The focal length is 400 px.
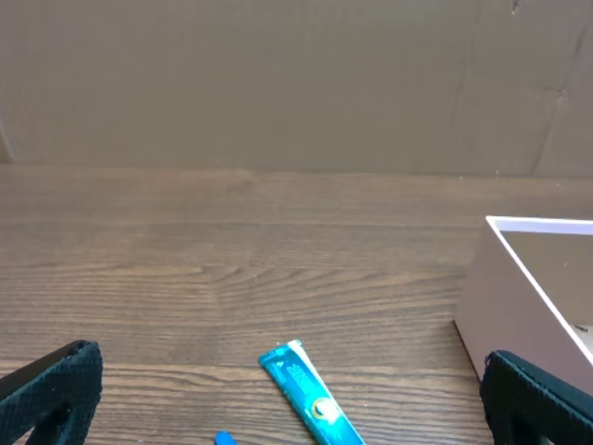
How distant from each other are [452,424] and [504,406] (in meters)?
0.205

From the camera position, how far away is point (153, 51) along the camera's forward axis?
0.519 meters

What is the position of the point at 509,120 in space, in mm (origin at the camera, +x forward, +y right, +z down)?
(574, 304, -145)

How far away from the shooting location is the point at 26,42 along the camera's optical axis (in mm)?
513

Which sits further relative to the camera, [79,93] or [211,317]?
[79,93]

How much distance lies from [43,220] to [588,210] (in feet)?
2.242

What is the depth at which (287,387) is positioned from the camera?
0.269 meters

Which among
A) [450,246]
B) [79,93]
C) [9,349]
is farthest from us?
[79,93]

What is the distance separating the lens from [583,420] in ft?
0.211

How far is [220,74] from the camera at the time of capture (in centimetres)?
53.5

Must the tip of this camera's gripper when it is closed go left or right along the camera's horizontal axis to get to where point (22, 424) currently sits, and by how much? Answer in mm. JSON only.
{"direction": "left", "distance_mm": 45}

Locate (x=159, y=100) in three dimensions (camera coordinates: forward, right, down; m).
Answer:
(0.552, -0.189, -0.168)

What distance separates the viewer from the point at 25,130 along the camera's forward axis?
57.3 cm

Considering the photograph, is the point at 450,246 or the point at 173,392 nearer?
the point at 173,392

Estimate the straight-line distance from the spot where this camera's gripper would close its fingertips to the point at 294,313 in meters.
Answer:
0.253

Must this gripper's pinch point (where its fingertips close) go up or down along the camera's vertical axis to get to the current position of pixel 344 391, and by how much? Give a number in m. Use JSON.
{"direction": "down", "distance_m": 0.084}

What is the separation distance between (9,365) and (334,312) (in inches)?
9.90

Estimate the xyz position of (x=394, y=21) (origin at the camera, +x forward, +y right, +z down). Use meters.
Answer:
(0.506, 0.124, -0.253)

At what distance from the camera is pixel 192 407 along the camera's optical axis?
0.264m

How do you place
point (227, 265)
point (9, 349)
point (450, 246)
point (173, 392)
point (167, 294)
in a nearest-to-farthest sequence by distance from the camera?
point (173, 392)
point (9, 349)
point (167, 294)
point (227, 265)
point (450, 246)

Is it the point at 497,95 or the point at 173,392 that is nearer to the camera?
the point at 173,392

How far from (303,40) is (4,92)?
0.419m

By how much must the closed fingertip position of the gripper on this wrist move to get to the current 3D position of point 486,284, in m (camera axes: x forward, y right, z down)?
(0.189, 0.136, 0.010)

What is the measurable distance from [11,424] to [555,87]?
2.188ft

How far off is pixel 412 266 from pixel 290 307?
0.139 m

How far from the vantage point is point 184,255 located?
41.3 centimetres

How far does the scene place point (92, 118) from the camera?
564mm
